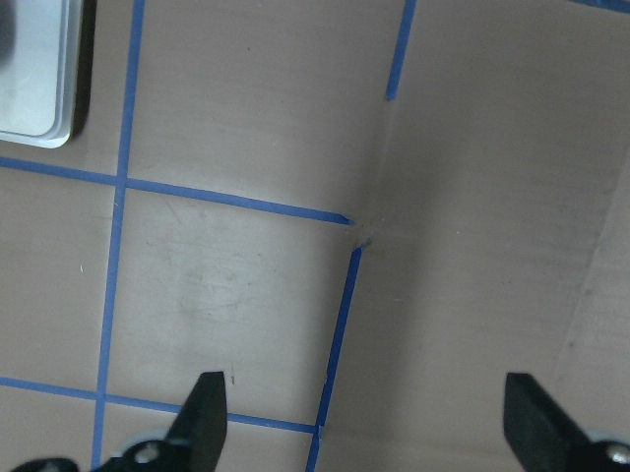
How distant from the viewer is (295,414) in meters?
0.490

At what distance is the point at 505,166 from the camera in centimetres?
44.3

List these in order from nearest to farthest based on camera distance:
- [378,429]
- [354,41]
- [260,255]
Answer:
[354,41] < [260,255] < [378,429]

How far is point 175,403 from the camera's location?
0.485 meters

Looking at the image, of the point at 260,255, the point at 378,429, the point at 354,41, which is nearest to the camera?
the point at 354,41

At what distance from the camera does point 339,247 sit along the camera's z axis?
455mm

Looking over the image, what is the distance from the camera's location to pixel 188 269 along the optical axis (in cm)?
45.6

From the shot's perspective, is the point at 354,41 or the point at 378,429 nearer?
the point at 354,41

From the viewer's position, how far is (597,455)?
100 mm

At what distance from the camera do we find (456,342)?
0.477m

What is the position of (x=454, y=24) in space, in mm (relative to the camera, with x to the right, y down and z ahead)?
(125, -196, 416)

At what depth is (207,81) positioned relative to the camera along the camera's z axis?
42.1cm

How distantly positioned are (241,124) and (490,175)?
0.245m

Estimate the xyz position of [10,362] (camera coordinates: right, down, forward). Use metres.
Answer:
(-0.319, 0.129, 0.472)

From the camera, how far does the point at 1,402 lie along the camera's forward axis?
0.481 m

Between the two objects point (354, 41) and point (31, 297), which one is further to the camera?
point (31, 297)

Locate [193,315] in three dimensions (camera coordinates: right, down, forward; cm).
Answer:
(-12.7, 7.9, 46.5)

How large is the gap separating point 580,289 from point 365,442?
27.8 centimetres

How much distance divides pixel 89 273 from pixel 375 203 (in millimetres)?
293

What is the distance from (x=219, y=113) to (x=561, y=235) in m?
0.357

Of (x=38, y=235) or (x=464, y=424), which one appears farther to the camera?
(x=464, y=424)

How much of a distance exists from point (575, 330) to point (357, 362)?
0.230 metres

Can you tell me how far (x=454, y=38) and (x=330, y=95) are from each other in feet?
0.408
